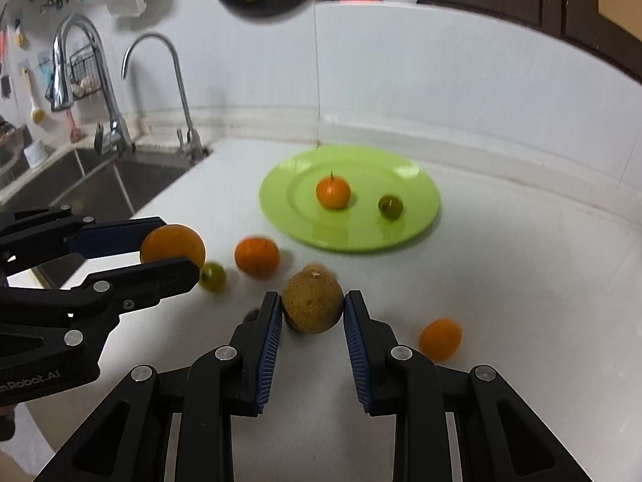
Carrying the green plate at <373, 172> to the orange at <168, 241> means a horizontal move to the left in the frame.
direction to move the green tomato at <211, 281> to reach the yellow-green fruit at <312, 295>, left or right: right
In terms of distance from the viewer, the orange at <168, 241> is, compared with the green tomato at <211, 281>, closer.
the depth move for the orange at <168, 241> to reach the green plate at <373, 172>, relative to the camera, is farther
toward the green plate at <373, 172>, the camera-relative depth direction for the yellow-green fruit at <312, 295>: farther
Vertical direction of the green tomato at <211, 281> from the green plate at <373, 172> in the frame: down
Vertical direction in the photo, the green plate at <373, 172> to the yellow-green fruit at <312, 295>: down.
